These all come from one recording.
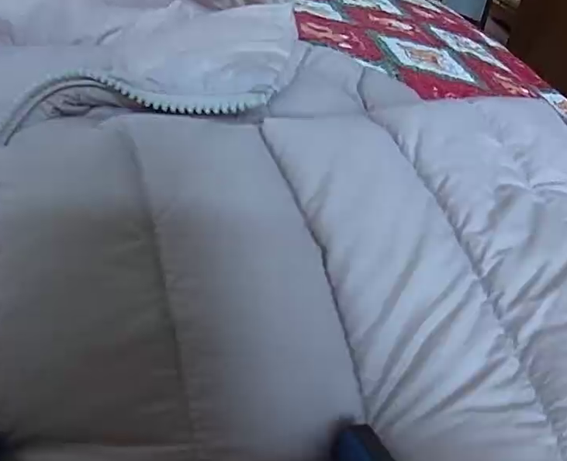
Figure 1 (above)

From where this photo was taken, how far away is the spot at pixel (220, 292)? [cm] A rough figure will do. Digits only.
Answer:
10
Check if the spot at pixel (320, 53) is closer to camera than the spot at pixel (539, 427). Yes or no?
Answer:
No
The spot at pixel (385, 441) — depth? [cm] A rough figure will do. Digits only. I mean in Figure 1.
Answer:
9
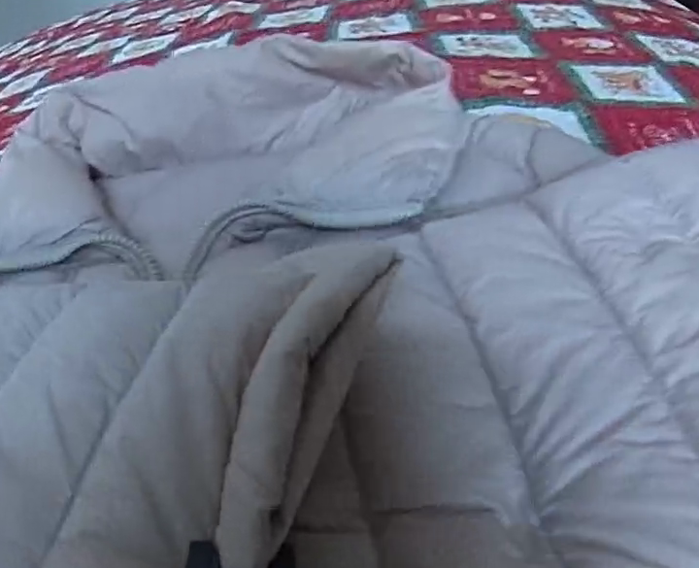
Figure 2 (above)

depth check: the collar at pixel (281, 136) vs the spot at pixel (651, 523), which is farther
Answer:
collar at pixel (281, 136)
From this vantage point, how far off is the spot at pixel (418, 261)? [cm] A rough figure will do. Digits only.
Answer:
21
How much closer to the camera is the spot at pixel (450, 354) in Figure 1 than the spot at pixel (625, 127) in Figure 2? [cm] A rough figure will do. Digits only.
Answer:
24
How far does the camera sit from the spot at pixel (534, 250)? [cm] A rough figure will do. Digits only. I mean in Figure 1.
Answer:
13
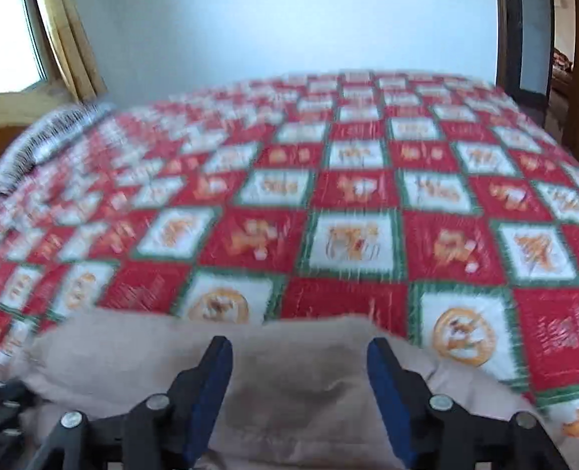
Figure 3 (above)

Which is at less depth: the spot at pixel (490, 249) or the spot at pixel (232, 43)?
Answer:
spot at pixel (490, 249)
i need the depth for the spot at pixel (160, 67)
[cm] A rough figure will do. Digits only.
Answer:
175
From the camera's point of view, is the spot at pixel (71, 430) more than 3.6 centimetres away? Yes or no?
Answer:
Yes
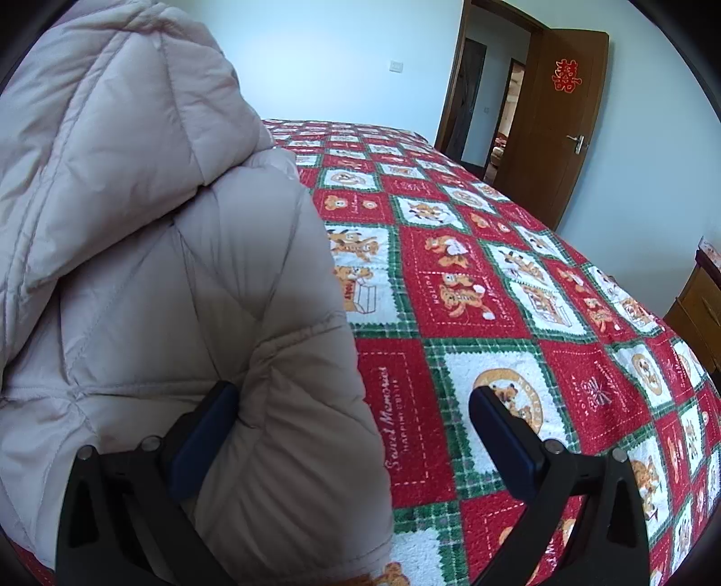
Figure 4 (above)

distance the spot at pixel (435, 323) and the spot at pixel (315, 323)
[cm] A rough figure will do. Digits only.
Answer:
10
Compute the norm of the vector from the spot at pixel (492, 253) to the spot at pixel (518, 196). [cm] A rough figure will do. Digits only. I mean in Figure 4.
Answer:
229
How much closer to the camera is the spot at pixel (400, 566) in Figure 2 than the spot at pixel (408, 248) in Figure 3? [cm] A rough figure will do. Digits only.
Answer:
13
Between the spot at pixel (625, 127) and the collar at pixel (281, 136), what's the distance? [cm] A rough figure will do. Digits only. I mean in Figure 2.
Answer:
21
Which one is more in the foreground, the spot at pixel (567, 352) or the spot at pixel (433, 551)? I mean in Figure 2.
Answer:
spot at pixel (433, 551)
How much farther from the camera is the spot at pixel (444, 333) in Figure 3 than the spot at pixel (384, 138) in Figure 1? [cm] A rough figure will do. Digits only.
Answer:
3
